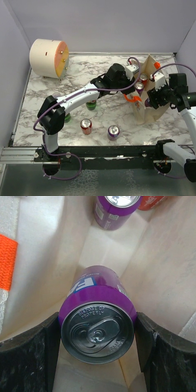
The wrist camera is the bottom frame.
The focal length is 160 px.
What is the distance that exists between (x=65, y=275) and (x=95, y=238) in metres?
0.096

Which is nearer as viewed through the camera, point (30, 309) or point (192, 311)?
point (192, 311)

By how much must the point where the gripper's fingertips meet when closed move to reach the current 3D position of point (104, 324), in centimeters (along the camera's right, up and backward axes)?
(0.3, -0.3, 3.4)

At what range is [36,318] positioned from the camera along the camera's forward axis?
193 millimetres

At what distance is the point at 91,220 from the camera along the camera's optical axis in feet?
1.022

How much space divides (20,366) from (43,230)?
0.387ft

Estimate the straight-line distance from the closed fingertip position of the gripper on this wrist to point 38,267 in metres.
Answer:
0.074

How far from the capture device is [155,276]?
22.5 centimetres

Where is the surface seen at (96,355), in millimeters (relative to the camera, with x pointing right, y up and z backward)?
(-1, -47, -122)

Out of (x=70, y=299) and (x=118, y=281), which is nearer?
(x=70, y=299)

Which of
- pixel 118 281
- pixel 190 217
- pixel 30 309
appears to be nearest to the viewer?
pixel 118 281

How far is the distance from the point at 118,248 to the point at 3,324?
0.257m

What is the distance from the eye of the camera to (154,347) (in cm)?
8.7

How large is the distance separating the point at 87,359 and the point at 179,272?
141 mm

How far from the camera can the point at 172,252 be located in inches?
8.52

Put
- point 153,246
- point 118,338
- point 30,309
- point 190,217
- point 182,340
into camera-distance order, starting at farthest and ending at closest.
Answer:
point 153,246
point 190,217
point 30,309
point 118,338
point 182,340

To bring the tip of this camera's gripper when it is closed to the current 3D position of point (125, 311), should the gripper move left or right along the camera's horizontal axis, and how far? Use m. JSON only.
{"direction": "right", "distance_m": 0.019}

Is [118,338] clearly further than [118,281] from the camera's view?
No

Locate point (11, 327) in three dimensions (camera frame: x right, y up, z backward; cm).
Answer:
(-7.8, -2.9, -14.7)

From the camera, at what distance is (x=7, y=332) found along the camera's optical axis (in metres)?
0.145

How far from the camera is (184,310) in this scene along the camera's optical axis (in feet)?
0.469

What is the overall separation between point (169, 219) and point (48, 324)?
0.253 metres

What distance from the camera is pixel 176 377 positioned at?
0.063m

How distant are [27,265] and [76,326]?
0.072 m

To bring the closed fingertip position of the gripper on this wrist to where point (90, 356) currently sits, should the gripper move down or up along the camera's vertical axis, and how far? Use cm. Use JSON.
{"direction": "down", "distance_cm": 2.9}

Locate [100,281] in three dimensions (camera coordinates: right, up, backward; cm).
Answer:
(0.2, 1.0, -13.1)

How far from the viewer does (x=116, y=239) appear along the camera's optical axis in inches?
12.85
